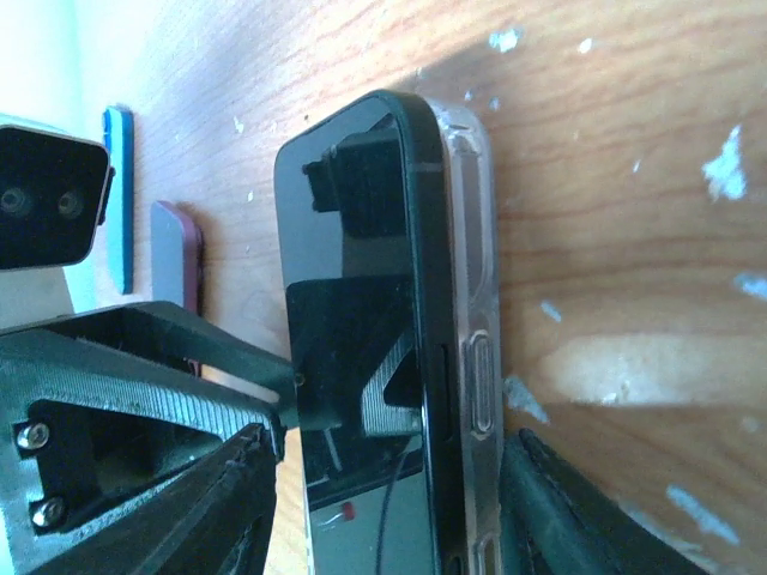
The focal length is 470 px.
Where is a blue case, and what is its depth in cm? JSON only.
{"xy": [118, 119], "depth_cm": 35.4}
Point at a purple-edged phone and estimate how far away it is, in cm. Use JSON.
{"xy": [176, 236], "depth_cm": 23.8}
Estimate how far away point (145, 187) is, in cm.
32.9
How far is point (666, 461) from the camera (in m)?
0.074
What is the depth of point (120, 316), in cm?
16.8
